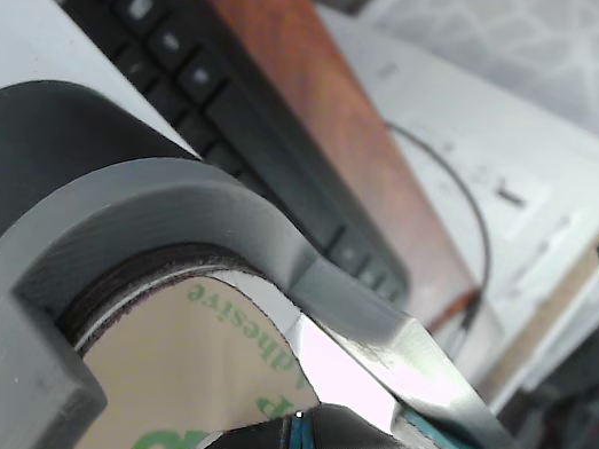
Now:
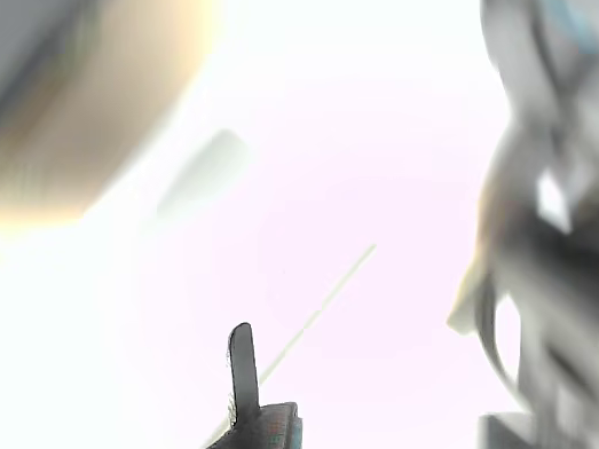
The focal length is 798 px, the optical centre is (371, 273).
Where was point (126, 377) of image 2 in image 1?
out of view
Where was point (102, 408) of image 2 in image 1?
out of view
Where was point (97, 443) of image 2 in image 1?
out of view
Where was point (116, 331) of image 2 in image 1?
out of view
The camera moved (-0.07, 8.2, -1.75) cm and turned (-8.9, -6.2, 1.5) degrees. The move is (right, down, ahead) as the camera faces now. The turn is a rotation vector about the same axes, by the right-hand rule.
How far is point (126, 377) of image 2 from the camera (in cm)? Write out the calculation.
Match in image 1: out of view, so can't triangulate
Depth: about 18.5 cm
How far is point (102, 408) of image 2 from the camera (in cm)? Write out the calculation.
Match in image 1: out of view, so can't triangulate
Depth: about 18.5 cm
